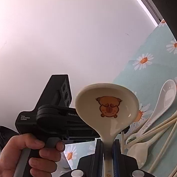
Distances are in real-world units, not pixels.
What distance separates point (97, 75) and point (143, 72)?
125.1 centimetres

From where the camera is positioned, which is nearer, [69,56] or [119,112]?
[119,112]

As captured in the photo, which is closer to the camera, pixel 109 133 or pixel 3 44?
pixel 109 133

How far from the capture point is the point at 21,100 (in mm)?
1356

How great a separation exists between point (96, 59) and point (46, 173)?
140.2 cm

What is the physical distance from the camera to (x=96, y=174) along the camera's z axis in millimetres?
73

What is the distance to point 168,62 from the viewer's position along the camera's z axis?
29.8 cm

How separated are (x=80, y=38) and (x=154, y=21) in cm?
93.2

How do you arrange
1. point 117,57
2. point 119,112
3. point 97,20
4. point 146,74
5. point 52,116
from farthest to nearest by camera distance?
point 117,57 → point 97,20 → point 146,74 → point 52,116 → point 119,112

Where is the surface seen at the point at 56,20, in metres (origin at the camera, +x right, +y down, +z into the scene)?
(-0.305, -0.625, 1.292)

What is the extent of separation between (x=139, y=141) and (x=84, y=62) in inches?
51.89

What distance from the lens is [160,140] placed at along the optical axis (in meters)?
0.209

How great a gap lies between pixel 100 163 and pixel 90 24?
1.488m

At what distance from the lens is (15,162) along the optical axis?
0.201 metres

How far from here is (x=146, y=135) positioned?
226mm

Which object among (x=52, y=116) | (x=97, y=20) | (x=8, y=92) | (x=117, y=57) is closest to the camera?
(x=52, y=116)

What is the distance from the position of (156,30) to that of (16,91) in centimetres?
126.1

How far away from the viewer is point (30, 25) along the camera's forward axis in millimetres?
1214

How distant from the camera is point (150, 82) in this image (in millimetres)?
304

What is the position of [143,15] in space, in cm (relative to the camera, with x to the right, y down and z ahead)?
(60.5, -86.2, 156.4)

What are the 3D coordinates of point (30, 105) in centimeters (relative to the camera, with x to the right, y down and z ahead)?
(-55.9, 14.7, 139.6)

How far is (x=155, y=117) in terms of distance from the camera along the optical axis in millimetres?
236

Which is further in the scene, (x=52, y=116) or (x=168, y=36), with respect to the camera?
(x=168, y=36)
